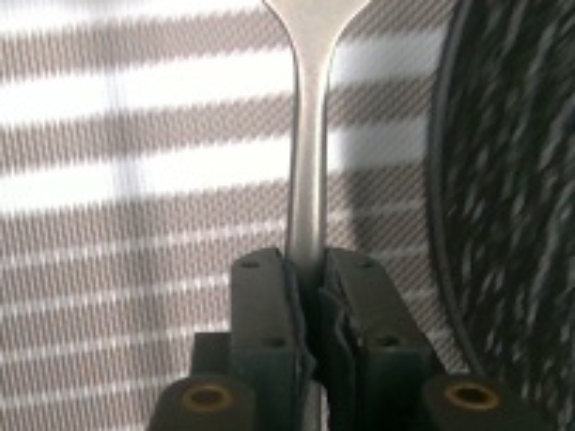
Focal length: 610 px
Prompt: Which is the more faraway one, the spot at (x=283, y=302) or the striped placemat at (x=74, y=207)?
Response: It would be the striped placemat at (x=74, y=207).

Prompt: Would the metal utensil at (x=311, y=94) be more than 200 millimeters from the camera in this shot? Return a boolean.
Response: false

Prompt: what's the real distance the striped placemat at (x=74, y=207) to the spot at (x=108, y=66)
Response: roughly 38 millimeters

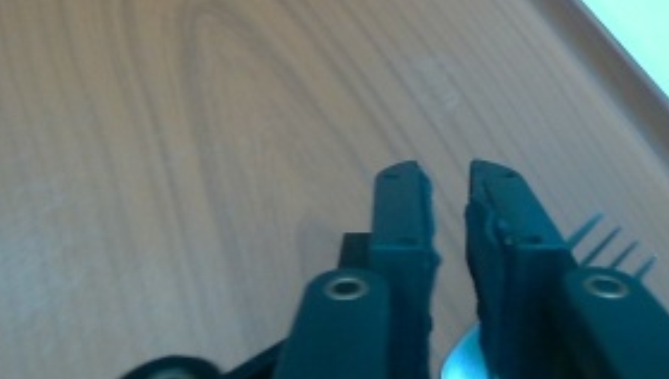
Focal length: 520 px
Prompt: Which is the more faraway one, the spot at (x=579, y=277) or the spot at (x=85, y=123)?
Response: It would be the spot at (x=85, y=123).

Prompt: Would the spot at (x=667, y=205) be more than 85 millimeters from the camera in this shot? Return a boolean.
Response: true

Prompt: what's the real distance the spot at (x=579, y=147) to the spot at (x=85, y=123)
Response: roughly 163 millimeters

